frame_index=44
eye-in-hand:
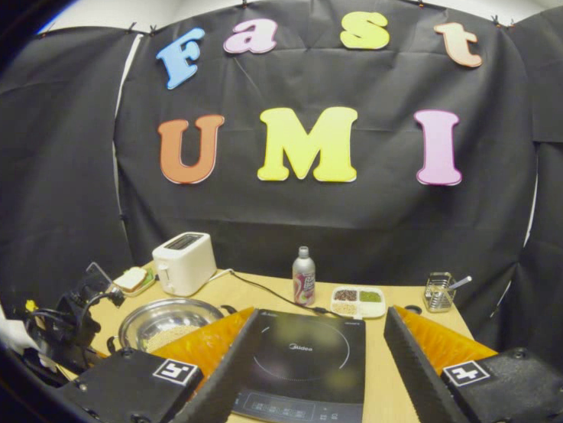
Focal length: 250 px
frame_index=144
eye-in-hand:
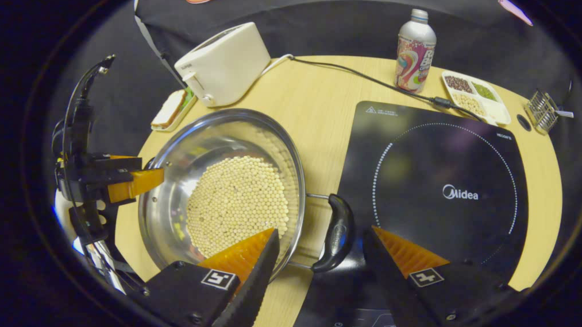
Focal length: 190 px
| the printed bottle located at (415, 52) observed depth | 19.2 cm |
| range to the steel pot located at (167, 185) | 23.8 cm |
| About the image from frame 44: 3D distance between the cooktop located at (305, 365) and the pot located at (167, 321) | 35.1 cm |
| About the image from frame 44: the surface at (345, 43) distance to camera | 74.9 cm |
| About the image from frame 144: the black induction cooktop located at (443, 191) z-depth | 13.9 cm |
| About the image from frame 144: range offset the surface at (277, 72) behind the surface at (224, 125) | 19.7 cm |
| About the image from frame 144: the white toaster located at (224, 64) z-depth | 29.7 cm |
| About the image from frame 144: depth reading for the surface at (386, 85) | 29.8 cm |
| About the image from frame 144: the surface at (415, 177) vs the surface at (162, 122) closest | the surface at (415, 177) |
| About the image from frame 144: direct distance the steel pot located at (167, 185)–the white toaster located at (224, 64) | 26.4 cm |
